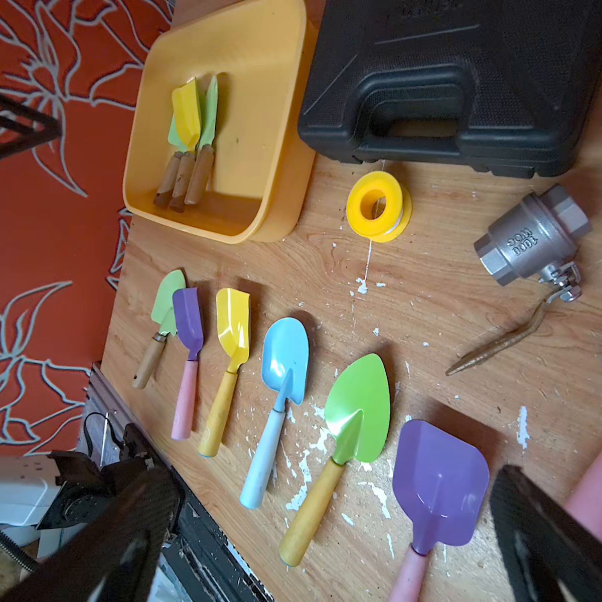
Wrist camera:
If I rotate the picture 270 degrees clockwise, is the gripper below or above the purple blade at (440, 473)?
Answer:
Below
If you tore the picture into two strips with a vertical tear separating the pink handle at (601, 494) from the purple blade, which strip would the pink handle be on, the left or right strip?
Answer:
Right
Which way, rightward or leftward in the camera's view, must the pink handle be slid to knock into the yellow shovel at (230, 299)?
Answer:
Leftward
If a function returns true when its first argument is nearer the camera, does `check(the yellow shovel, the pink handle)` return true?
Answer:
No
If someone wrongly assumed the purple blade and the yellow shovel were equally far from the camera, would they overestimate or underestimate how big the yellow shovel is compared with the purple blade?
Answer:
Underestimate
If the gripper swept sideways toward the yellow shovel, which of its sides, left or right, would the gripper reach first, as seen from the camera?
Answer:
Right
